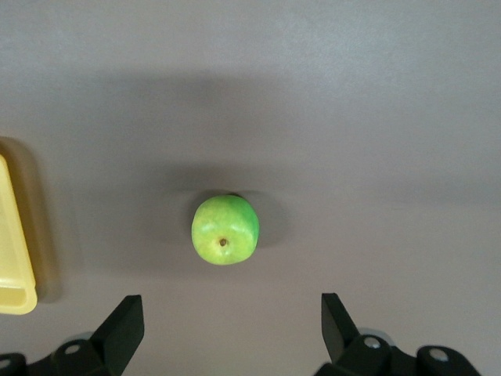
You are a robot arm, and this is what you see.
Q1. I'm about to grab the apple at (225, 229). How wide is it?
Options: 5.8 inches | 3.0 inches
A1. 3.0 inches

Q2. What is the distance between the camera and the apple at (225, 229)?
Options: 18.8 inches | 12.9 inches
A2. 12.9 inches

